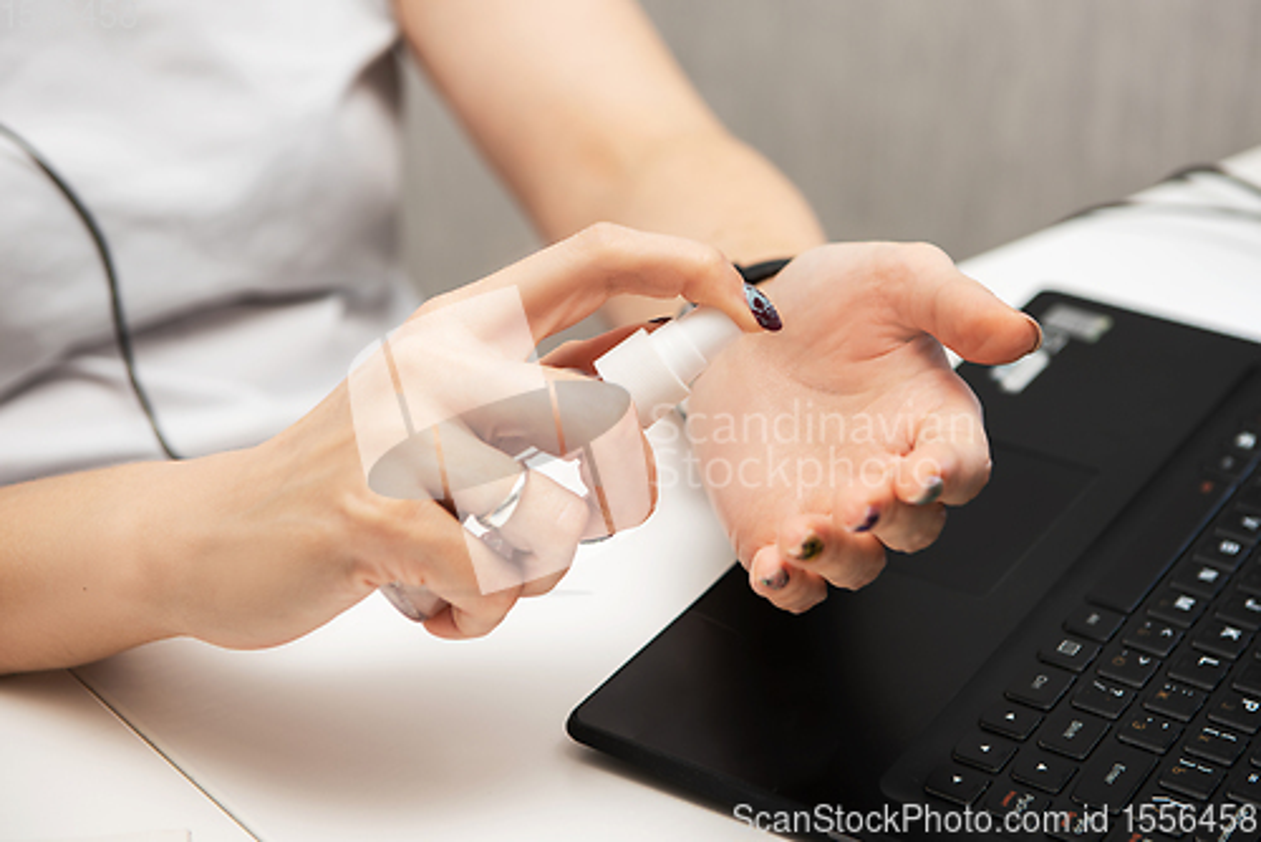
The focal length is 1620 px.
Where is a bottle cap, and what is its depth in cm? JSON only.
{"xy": [667, 361], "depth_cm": 40.3}
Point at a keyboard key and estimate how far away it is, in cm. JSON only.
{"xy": [1113, 777], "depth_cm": 39.0}
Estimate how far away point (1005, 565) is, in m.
0.469
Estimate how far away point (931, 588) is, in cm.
46.5
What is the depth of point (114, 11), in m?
0.564
